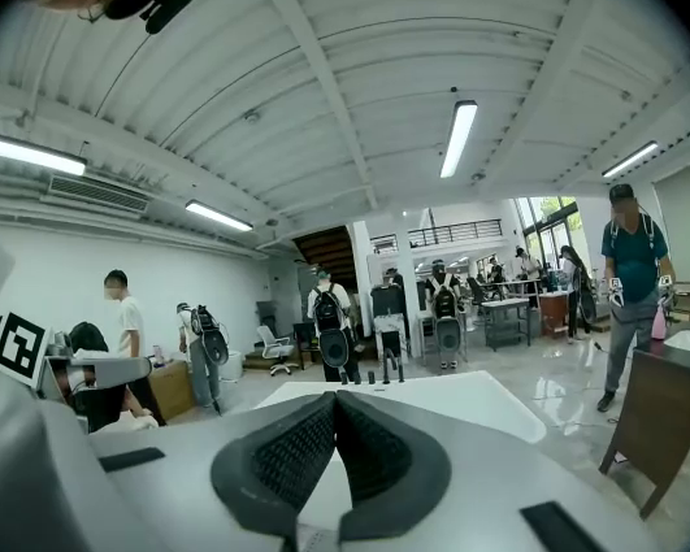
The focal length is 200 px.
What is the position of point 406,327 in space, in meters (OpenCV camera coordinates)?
(1.076, 0.898, 3.292)

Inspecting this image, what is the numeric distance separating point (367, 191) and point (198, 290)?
3.45 m

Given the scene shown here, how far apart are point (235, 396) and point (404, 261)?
3.46 m

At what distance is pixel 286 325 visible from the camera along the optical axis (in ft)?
14.87

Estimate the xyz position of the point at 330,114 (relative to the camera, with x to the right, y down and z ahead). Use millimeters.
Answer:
(-124, -1598, 1671)

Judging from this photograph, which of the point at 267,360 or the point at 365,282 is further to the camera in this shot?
the point at 365,282

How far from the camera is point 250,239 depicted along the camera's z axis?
4043mm

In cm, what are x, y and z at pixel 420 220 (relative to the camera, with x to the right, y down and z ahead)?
(165.4, -124.2, 416.3)

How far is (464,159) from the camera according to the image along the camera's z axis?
252.7 centimetres

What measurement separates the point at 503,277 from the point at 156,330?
6363 millimetres

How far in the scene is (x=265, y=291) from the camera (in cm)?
479.7

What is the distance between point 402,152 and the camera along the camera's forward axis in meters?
2.38

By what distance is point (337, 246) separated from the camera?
4619 millimetres

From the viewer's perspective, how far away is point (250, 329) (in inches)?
161.31

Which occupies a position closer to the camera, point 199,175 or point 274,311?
point 199,175

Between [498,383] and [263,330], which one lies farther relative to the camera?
[263,330]

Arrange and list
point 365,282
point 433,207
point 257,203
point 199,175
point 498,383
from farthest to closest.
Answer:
point 365,282, point 433,207, point 257,203, point 199,175, point 498,383

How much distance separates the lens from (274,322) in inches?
178.24

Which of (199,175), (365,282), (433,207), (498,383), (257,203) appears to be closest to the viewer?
(498,383)

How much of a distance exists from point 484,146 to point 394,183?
1475 mm

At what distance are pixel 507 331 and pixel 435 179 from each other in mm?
2914

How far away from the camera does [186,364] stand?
1.94 metres

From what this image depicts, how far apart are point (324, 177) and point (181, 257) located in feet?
9.25
